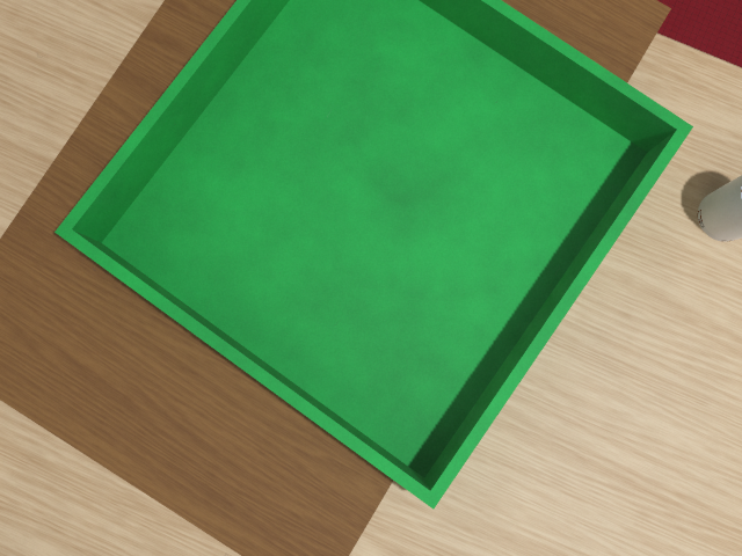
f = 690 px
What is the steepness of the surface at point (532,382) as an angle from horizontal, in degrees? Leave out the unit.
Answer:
0
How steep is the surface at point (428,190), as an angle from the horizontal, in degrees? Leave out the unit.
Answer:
0
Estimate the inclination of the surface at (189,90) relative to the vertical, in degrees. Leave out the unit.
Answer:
1
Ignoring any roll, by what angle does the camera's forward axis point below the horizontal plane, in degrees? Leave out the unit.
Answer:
83
